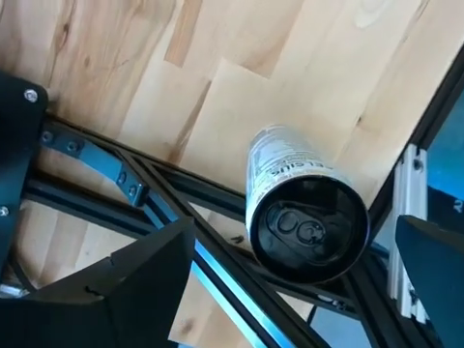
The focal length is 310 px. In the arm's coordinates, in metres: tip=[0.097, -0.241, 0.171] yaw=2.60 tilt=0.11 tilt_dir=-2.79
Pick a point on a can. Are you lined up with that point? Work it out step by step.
Can: at (307, 217)
Going straight down, the gripper lands at: (288, 201)
Error right in the image ≈ 0.008 m
Error up in the image ≈ -0.007 m
Image right, in the arm's axes = (cos(yaw), sin(yaw)) = (cos(2.60), sin(2.60)) = (-0.857, 0.516)
Image up, in the arm's axes = (-sin(yaw), cos(yaw)) = (-0.516, -0.857)
Move = error right * image right + error up * image up = 0.008 * (-0.857, 0.516) + (-0.007) * (-0.516, -0.857) = (-0.003, 0.010) m
Target = tip + move = (0.097, -0.241) + (-0.003, 0.010) = (0.094, -0.231) m
Distance to move = sqrt((-0.003)^2 + 0.010^2) = 0.010 m
Lined up (within 0.02 m)? 0.010 < 0.02, so yes
